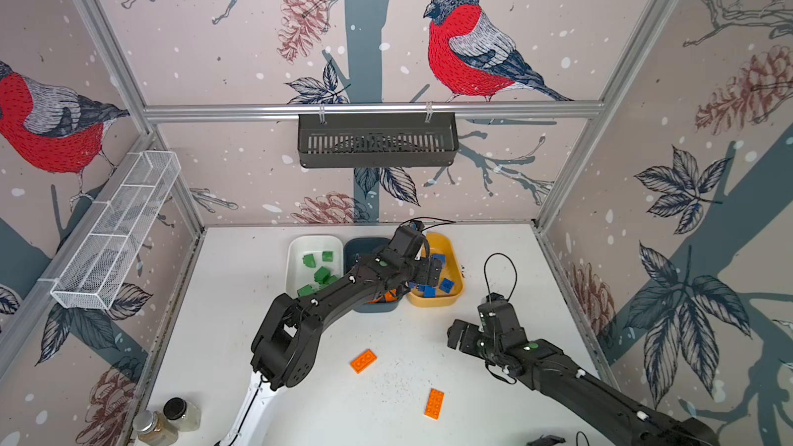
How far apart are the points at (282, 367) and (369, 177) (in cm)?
74.2
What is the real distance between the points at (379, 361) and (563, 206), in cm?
79.3
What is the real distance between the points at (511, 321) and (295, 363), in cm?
40.9
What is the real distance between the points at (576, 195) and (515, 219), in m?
0.21
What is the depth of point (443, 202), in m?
1.22
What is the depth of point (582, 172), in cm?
106.5
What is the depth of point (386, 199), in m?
1.21
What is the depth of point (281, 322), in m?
0.56
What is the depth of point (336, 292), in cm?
62.3
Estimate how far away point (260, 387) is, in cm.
58.9
